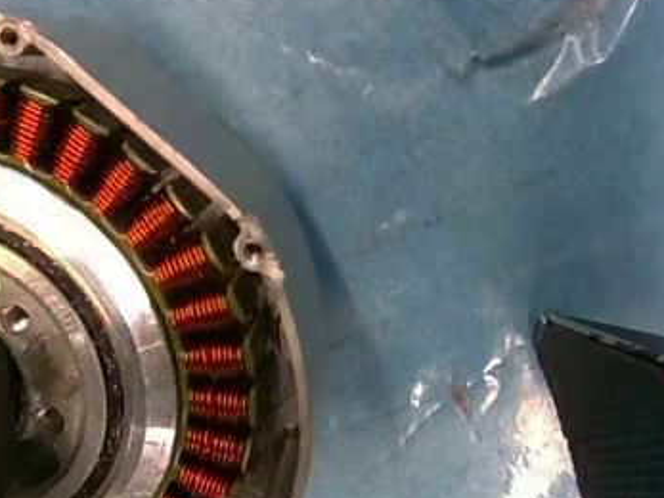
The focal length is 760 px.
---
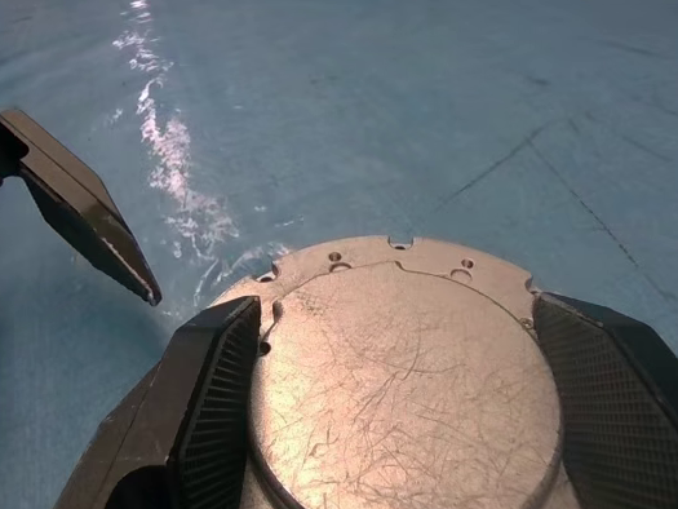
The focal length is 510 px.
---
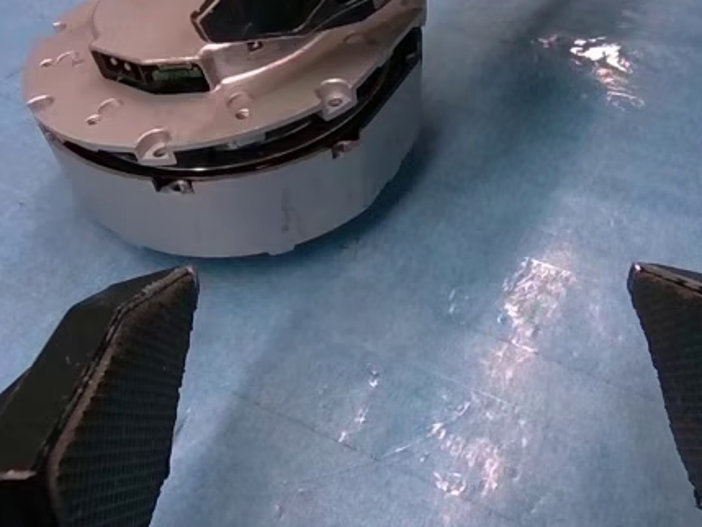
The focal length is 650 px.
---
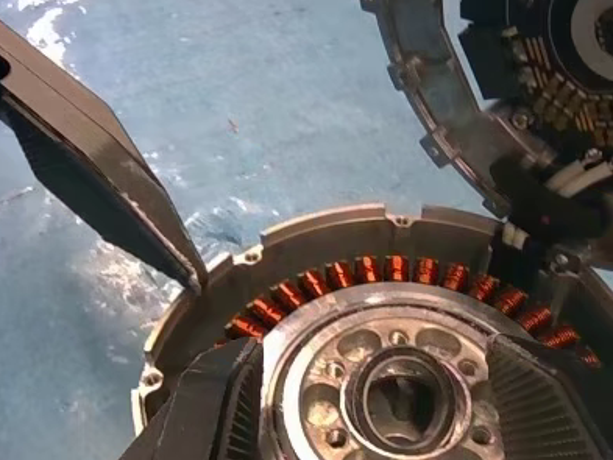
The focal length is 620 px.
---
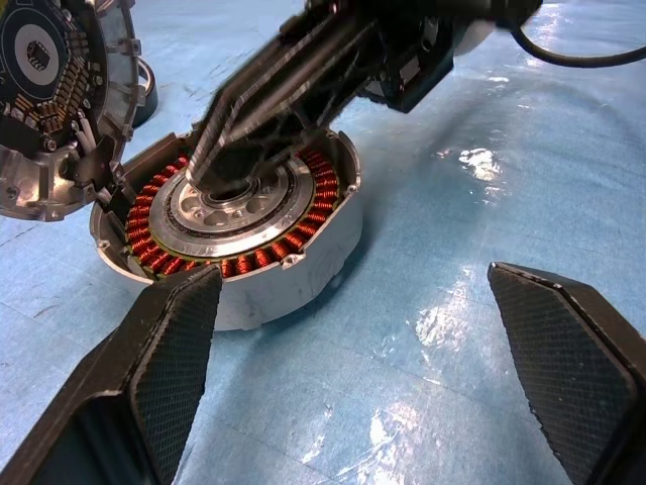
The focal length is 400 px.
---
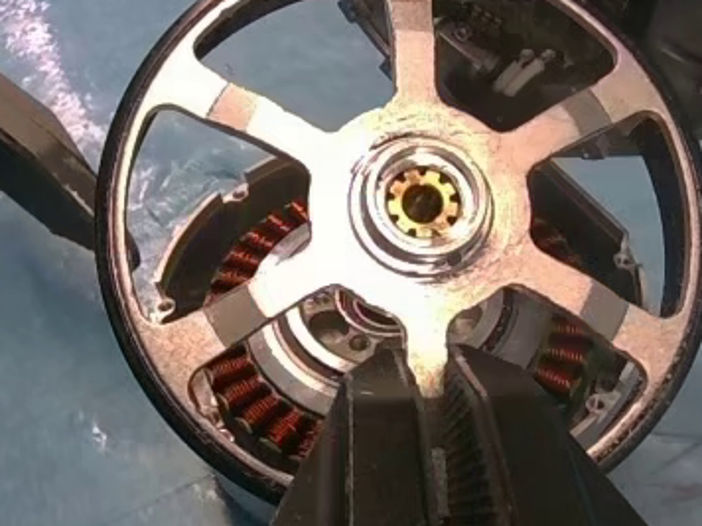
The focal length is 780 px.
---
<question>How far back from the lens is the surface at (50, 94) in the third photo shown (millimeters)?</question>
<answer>Close to 139 millimeters.</answer>
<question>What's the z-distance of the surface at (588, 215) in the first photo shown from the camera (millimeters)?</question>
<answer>106 millimeters.</answer>
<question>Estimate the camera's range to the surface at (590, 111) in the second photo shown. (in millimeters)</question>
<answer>Close to 224 millimeters.</answer>
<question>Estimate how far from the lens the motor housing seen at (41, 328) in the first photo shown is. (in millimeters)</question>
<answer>About 89 millimeters.</answer>
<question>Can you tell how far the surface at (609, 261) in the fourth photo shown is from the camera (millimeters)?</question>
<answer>Approximately 111 millimeters.</answer>
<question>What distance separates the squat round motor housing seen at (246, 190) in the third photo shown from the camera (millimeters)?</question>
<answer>132 millimeters.</answer>
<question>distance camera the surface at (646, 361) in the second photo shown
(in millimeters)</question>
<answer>Roughly 72 millimeters.</answer>
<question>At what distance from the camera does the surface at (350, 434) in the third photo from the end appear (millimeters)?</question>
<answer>Approximately 101 millimeters.</answer>
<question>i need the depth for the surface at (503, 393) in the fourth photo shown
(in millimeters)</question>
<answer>Close to 97 millimeters.</answer>
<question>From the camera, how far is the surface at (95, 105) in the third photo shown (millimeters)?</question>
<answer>It's roughly 134 millimeters from the lens.</answer>
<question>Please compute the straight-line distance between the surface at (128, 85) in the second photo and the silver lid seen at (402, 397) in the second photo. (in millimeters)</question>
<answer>Around 252 millimeters, point to point.</answer>
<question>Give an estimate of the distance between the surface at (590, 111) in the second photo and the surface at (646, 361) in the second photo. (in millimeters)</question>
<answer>Best guess: 184 millimeters.</answer>
